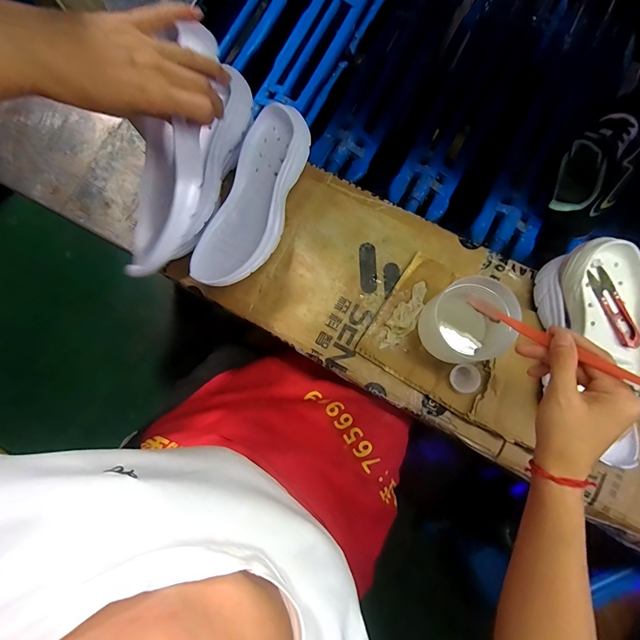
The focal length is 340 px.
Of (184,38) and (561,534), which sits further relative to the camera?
(184,38)

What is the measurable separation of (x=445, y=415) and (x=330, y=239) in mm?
283

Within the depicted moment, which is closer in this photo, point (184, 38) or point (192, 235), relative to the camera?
point (184, 38)

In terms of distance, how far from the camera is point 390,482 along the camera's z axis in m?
0.509

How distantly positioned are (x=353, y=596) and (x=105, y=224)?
556 millimetres

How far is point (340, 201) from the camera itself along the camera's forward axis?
19.46 inches

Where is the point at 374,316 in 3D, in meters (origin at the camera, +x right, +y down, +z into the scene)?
(0.074, -0.004, 0.467)

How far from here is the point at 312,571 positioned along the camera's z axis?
9.77 inches

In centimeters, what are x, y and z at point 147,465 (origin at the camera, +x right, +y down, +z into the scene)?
(-11.8, 9.9, 23.5)

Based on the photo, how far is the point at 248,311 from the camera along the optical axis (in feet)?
1.579

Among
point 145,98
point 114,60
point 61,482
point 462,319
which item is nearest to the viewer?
point 61,482

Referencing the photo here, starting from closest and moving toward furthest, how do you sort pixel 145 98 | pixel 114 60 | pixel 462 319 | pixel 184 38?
pixel 114 60 < pixel 145 98 < pixel 184 38 < pixel 462 319

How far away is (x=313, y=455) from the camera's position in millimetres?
466

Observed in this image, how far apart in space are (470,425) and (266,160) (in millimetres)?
437

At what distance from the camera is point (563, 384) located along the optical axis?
286 mm

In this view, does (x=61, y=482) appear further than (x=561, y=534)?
No

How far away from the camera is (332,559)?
26.7cm

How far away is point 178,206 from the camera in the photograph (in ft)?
1.016

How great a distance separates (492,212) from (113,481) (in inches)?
22.41

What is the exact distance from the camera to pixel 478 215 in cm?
53.5

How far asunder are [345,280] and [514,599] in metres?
0.375

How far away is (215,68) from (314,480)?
1.508 feet

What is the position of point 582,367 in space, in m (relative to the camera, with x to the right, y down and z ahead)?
(0.227, 0.041, 0.298)
